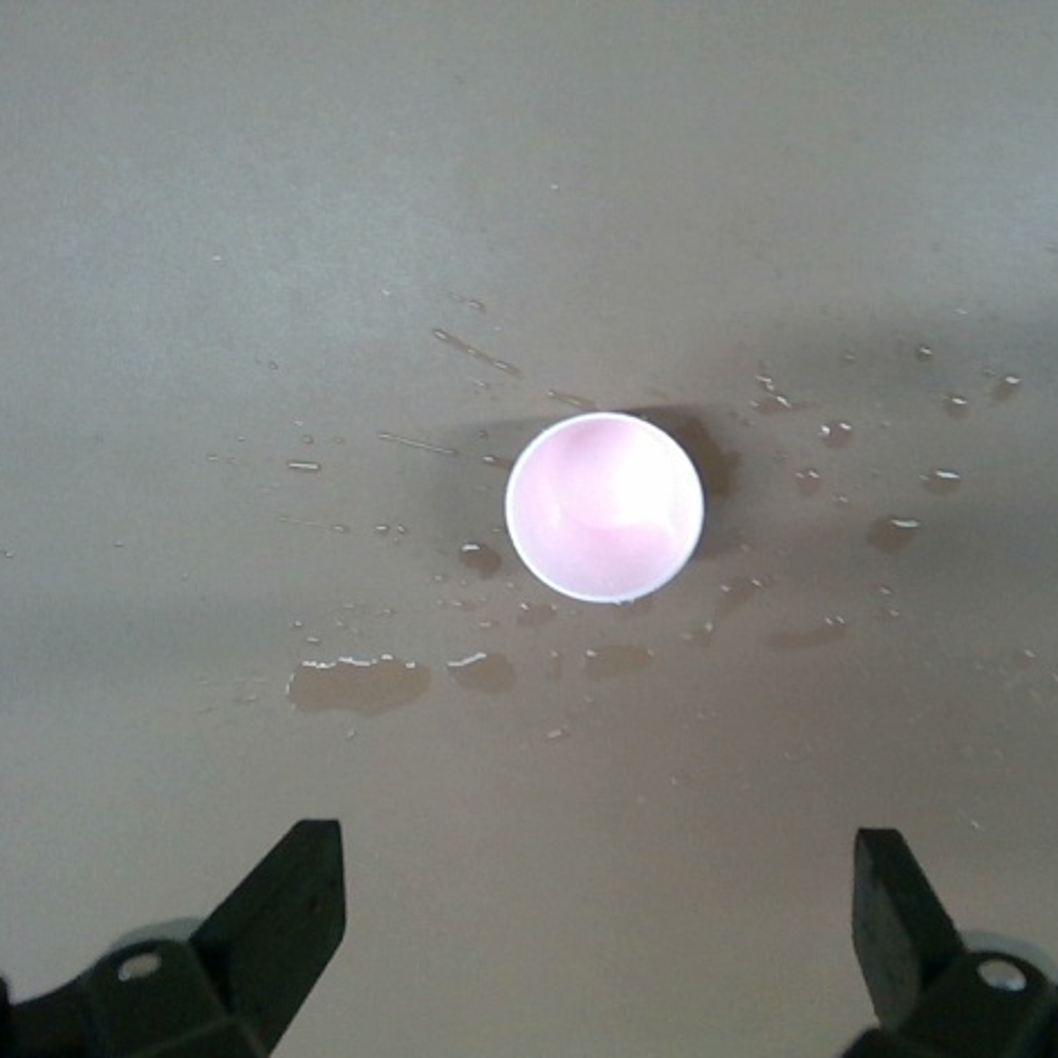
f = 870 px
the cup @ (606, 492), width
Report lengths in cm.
roughly 7.8 cm
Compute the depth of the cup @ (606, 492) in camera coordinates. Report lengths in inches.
I'd say 14.4 in.
